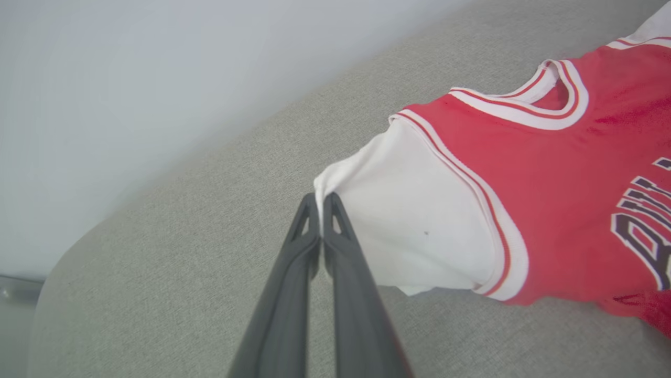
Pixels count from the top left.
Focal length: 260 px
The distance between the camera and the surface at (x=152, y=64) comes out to 368 millimeters.
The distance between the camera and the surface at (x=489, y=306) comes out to 182 millimeters.
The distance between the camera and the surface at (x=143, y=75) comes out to 372 millimeters.
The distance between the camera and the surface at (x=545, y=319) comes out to 172 millimeters.
